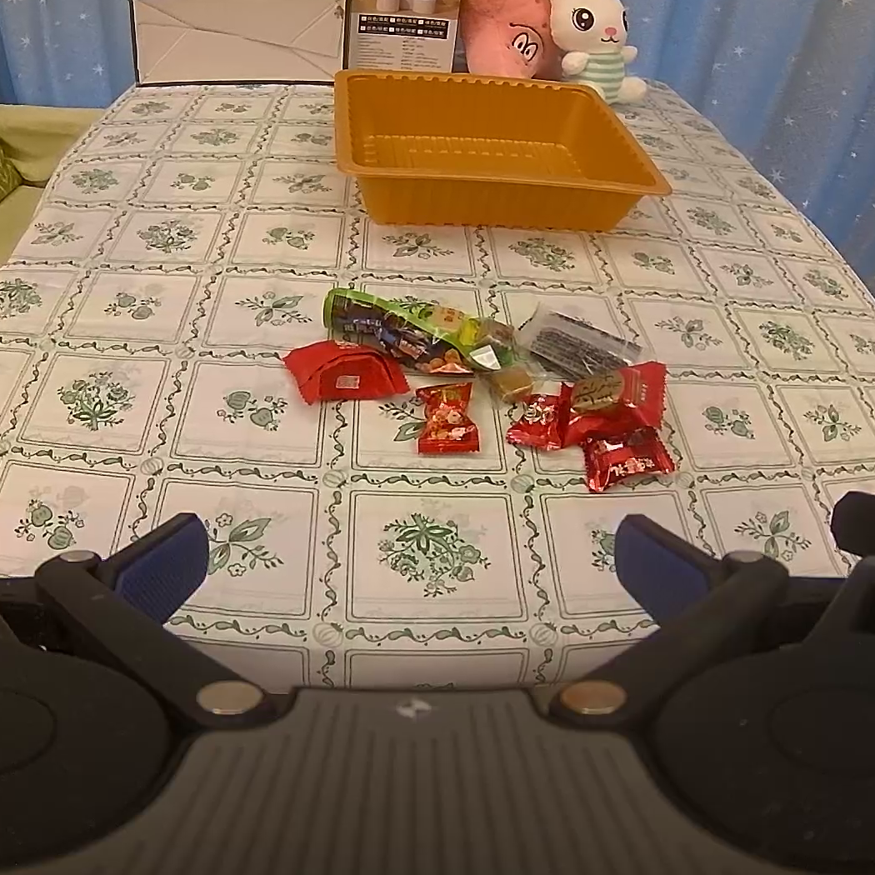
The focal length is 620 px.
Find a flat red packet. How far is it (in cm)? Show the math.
Pixel: (346, 376)
Edges: (290, 374), (400, 367)
Span in the image = sqrt((400 - 290)^2 + (374 - 367)^2) = 110 px
True span: about 6.5 cm
Depth = focal length * true span / span in the image = 620 * 6.5 / 110 = 36.6 cm
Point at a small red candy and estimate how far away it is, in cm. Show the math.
Pixel: (447, 419)
Edges: (445, 384), (449, 454)
Span in the image = sqrt((449 - 445)^2 + (454 - 384)^2) = 70 px
True span: about 4.0 cm
Depth = focal length * true span / span in the image = 620 * 4.0 / 70 = 35.4 cm
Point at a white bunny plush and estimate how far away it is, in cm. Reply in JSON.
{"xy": [592, 38], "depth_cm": 67.5}
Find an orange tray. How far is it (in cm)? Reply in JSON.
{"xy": [496, 180], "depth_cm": 44.5}
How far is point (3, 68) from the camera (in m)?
1.10
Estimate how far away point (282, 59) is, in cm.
68.7
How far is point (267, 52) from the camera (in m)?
0.68
